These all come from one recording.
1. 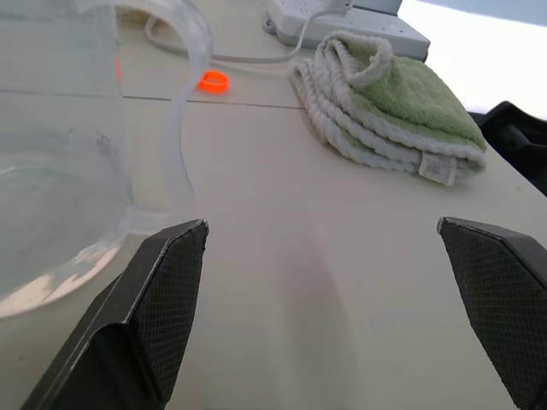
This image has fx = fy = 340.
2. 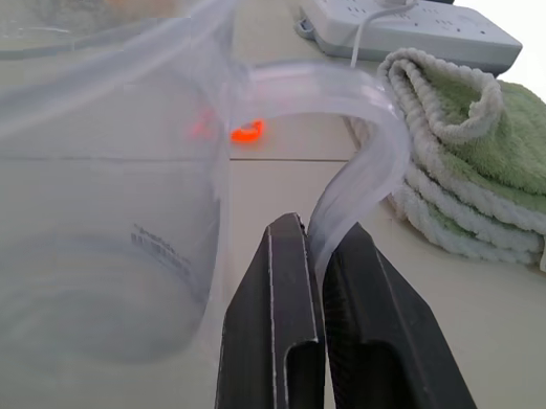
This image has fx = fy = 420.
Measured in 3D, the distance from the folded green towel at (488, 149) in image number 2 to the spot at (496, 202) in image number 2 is 2.6 cm.
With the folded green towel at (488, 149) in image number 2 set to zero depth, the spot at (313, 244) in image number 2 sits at -12.7 cm.
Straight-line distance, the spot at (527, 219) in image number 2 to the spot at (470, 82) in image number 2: 7.4 cm.
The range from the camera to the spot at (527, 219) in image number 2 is 20.1 cm.
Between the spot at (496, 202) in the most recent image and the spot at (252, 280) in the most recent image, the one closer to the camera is the spot at (252, 280) in the most recent image.
